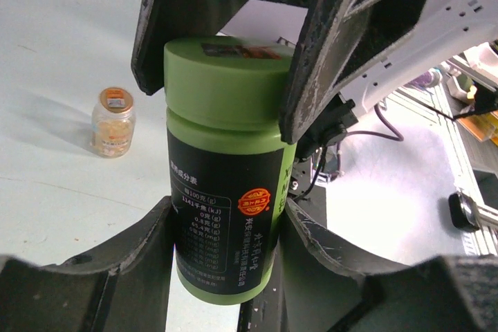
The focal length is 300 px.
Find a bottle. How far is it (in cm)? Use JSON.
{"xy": [231, 157], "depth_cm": 8.7}
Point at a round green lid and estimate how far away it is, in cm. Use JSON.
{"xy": [225, 70], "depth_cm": 7.6}
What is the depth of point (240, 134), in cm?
8.4
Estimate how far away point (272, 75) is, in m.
0.08
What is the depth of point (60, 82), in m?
0.42
